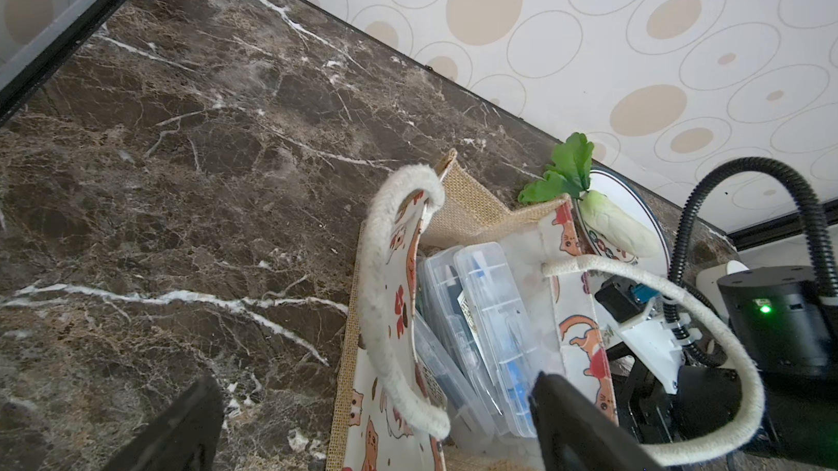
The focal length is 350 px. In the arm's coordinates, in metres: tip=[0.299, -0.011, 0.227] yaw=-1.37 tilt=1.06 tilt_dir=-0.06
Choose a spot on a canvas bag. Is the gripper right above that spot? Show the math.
Canvas bag: at (389, 462)
Where the gripper would land: (259, 410)
Offset right in the image ≈ 0.074 m
Offset up in the image ≈ -0.028 m
Image right, in the arm's axes = (cos(yaw), sin(yaw)) = (cos(-1.37), sin(-1.37)) = (0.199, -0.980)
Image up, in the arm's axes = (-sin(yaw), cos(yaw)) = (0.980, 0.199)
Move = offset right × image right + offset up × image up = 0.074 × (0.199, -0.980) + (-0.028) × (0.980, 0.199) = (-0.013, -0.078) m
Target = tip + move = (0.299, -0.011) + (-0.013, -0.078) = (0.286, -0.089) m
Distance to move = √((-0.013)² + (-0.078)²) = 0.079 m
Lined up (within 0.02 m)? 0.079 ≥ 0.02, so no
